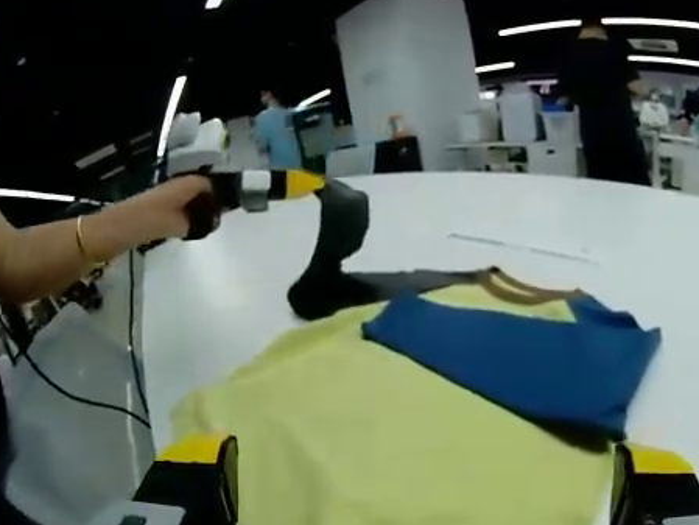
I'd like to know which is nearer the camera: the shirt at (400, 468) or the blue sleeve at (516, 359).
The shirt
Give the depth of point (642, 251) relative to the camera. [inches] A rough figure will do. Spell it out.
Fourteen inches
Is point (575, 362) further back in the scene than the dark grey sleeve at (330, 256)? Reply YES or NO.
NO
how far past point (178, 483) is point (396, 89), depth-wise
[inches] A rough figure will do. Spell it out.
One hundred fourteen inches
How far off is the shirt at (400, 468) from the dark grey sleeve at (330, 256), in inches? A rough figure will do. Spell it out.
Eleven inches
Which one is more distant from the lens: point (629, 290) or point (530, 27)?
Point (530, 27)
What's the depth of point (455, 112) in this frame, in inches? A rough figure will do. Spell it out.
One hundred twenty inches
